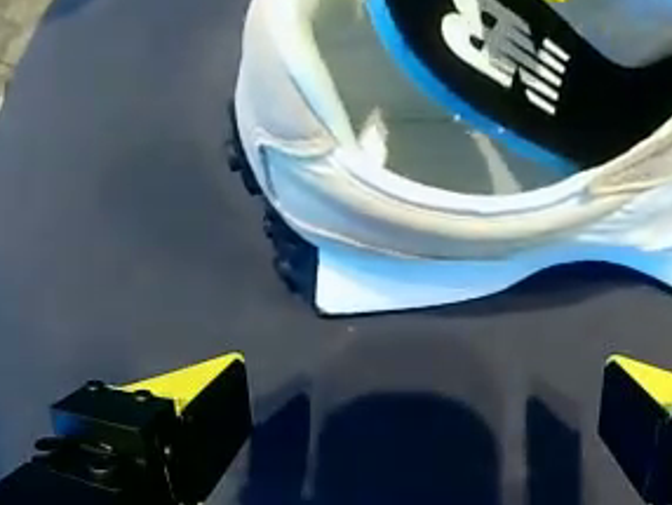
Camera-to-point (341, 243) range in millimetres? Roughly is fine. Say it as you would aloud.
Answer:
One hundred thirty-five millimetres
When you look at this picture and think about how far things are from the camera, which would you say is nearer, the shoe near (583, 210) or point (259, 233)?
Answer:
The shoe near (583, 210)
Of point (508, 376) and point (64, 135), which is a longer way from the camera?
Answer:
Point (64, 135)
